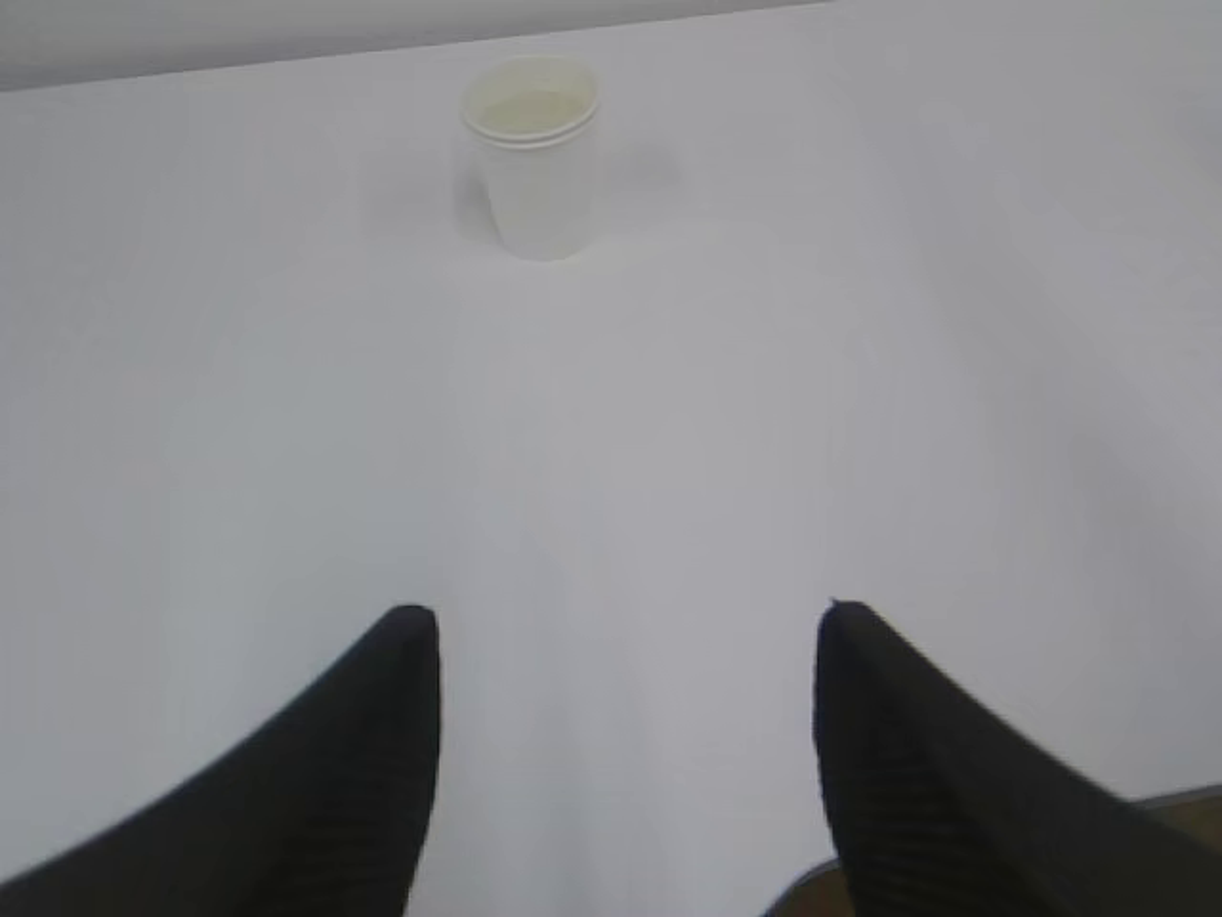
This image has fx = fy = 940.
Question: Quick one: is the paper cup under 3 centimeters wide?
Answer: No.

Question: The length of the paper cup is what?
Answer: 10.3 centimeters.

